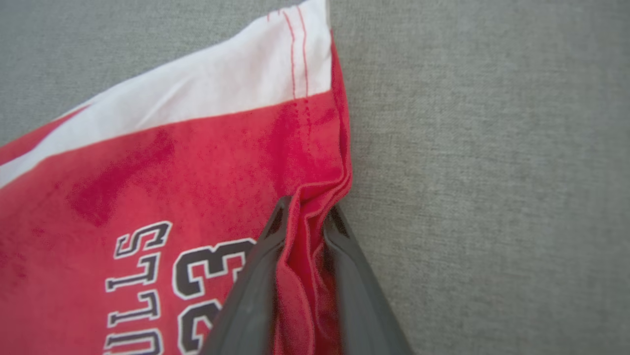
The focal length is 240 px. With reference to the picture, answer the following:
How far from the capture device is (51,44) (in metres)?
0.135

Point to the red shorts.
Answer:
[172,162]
